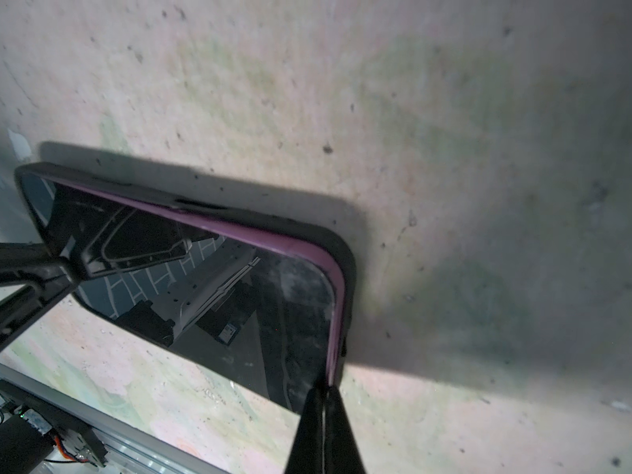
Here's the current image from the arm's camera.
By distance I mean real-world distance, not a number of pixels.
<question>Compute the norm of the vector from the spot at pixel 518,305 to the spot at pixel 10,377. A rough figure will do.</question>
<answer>0.54 m</answer>
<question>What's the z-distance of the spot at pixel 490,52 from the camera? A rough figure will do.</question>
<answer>0.05 m</answer>
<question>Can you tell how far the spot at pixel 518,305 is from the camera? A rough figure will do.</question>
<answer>0.07 m</answer>
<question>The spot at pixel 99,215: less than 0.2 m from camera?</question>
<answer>yes</answer>
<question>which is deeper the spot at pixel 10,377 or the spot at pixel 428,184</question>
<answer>the spot at pixel 10,377</answer>
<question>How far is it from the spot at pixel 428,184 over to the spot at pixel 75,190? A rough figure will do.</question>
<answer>0.13 m</answer>
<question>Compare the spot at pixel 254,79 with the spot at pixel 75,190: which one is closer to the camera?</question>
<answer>the spot at pixel 254,79</answer>
